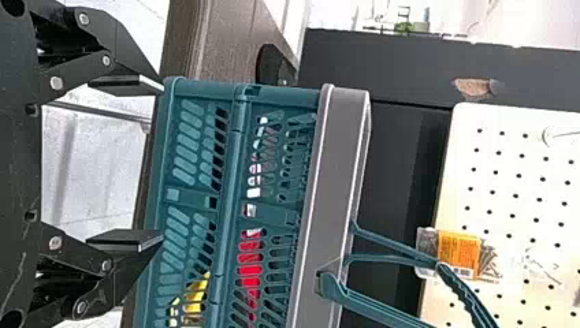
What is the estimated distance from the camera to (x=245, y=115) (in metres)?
0.230

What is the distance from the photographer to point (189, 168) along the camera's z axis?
0.816 feet

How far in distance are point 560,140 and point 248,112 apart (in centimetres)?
44.3

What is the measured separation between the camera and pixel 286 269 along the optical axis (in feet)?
0.737

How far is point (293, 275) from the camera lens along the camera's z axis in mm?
214

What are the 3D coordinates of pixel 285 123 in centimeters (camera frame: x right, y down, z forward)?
(-0.4, -3.1, 23.2)

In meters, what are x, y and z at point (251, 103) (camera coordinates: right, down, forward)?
(-0.031, -0.047, 0.230)

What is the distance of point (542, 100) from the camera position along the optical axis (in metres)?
0.468

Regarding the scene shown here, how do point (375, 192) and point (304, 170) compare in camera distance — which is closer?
point (304, 170)

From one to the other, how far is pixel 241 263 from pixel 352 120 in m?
0.140

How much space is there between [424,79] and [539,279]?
13.44 inches

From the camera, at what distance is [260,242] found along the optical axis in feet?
0.773

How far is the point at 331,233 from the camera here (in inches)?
8.03

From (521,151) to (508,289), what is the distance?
19.5cm

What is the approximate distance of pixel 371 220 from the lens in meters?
0.496

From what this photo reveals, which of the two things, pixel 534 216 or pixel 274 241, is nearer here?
pixel 274 241

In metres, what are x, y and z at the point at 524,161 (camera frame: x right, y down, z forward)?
(0.331, -0.001, 0.415)

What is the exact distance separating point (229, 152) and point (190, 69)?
0.144m

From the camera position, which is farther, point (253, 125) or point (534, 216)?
point (534, 216)

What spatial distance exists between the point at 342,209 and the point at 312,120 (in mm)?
71

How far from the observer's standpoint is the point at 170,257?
24.8 cm
